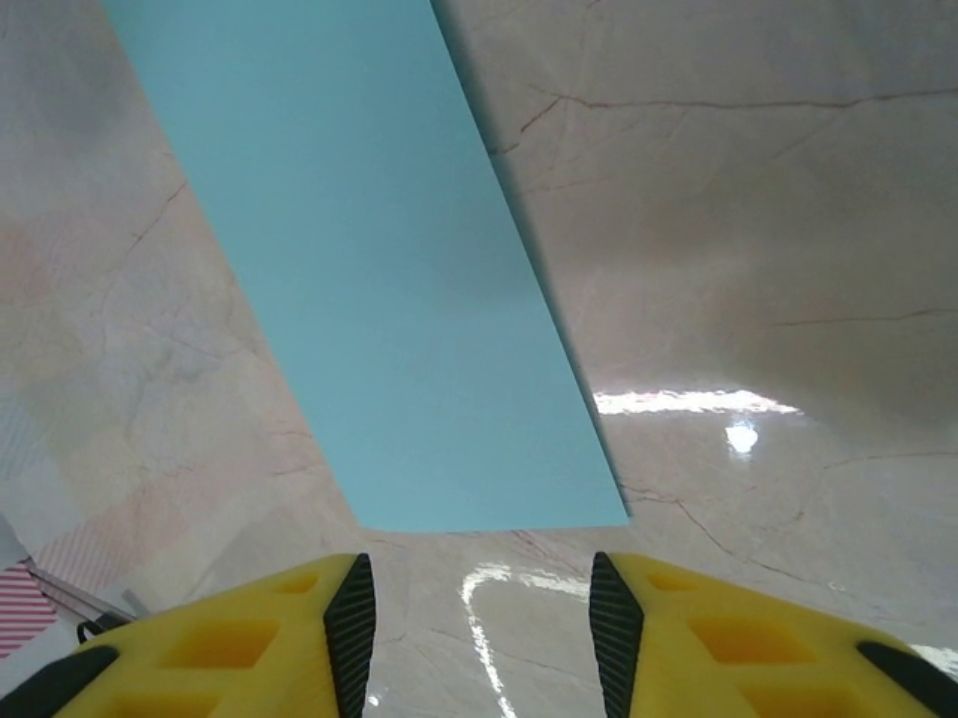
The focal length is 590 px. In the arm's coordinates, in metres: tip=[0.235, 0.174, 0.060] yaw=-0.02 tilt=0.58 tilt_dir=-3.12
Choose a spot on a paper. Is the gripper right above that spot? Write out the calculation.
Paper: at (374, 269)
Spot straight below the gripper: (607, 426)
Offset right in the image ~ -0.065 m
Offset up in the image ~ 0.025 m
Image right, in the arm's axes = (cos(yaw), sin(yaw)) = (cos(-0.02), sin(-0.02)) = (1.000, -0.020)
Image up, in the arm's axes = (-sin(yaw), cos(yaw)) = (0.020, 1.000)
Move = offset right * image right + offset up * image up = -0.065 * (1.000, -0.020) + 0.025 * (0.020, 1.000) = (-0.065, 0.026) m
New position = tip + move = (0.235, 0.174) + (-0.065, 0.026) = (0.170, 0.200) m
Distance to move = sqrt((-0.065)**2 + 0.026**2) = 0.070 m
Lined up (within 0.02 m)? 0.070 >= 0.02, so no
